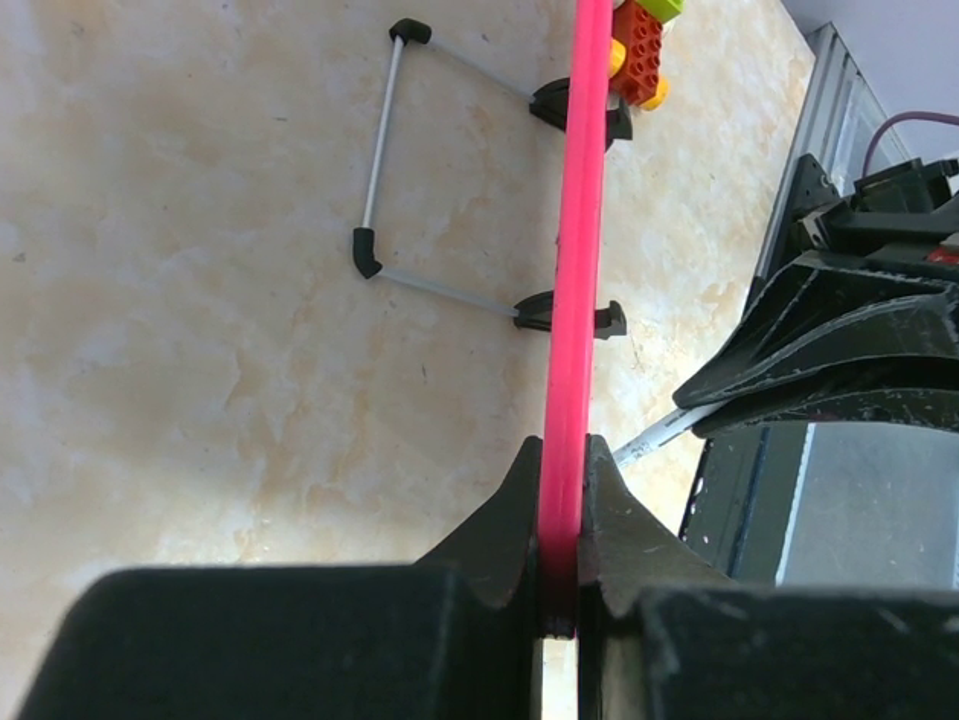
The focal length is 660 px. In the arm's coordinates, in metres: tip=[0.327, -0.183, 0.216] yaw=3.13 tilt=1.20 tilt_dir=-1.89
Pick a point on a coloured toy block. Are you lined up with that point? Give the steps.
Coloured toy block: at (635, 31)
Where the gripper would land, going straight down: (296, 484)
Gap right in the picture ≈ 0.197 m
Gap up in the picture ≈ 0.324 m
Picture right, in the arm's axes = (cos(yaw), sin(yaw)) = (cos(3.13), sin(3.13)) = (-1.000, 0.012)
Picture up, in the arm's axes = (-sin(yaw), cos(yaw)) = (-0.012, -1.000)
Move = gap right × picture right + gap up × picture up = 0.197 × (-1.000, 0.012) + 0.324 × (-0.012, -1.000) = (-0.201, -0.322) m
Target = tip + move = (0.327, -0.183) + (-0.201, -0.322) = (0.126, -0.505) m
Length of the move = √((-0.201)² + (-0.322)²) = 0.380 m
Lined up (within 0.02 m)? 0.380 ≥ 0.02, so no
